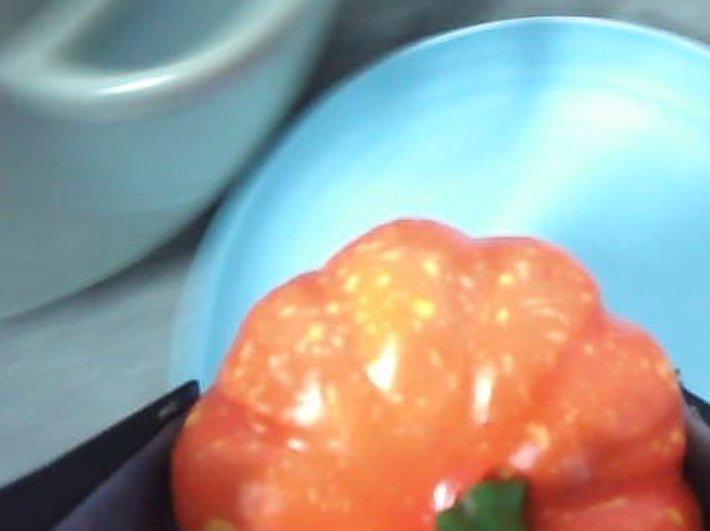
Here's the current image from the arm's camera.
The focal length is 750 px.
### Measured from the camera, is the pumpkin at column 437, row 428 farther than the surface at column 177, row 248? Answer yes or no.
no

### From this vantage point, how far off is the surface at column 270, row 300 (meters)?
0.105 m

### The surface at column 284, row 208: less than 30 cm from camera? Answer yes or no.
yes

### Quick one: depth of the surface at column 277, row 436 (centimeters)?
9.6 cm

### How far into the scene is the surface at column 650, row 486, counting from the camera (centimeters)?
9.7 cm

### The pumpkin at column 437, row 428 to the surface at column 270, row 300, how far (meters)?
0.030 m

